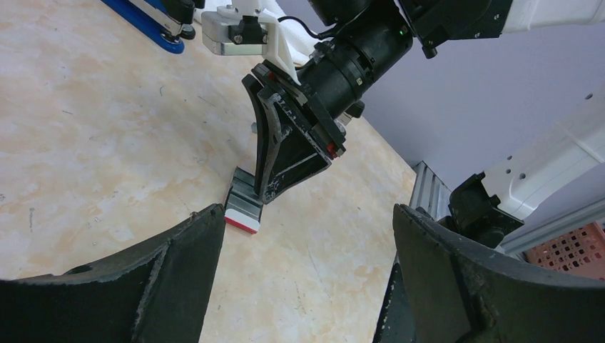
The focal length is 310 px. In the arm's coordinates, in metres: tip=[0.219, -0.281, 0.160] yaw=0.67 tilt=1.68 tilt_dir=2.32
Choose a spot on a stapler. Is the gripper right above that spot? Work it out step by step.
Stapler: pixel (160, 17)
Spot straight below the gripper: (193, 317)
Offset right in the picture ≈ -0.151 m
Offset up in the picture ≈ 0.312 m
Picture right, in the arm's axes = (cos(yaw), sin(yaw)) = (cos(0.67), sin(0.67)) = (0.784, 0.621)
Picture up, in the arm's axes = (-sin(yaw), cos(yaw)) = (-0.621, 0.784)
Move = offset right * picture right + offset up * picture up = -0.151 * (0.784, 0.621) + 0.312 * (-0.621, 0.784) = (-0.312, 0.151) m
Goal = tip + move = (0.219, -0.281) + (-0.312, 0.151) = (-0.093, -0.130) m
Distance to move = sqrt((-0.312)^2 + 0.151^2) = 0.347 m
Lined up (within 0.02 m)? 0.347 >= 0.02, so no
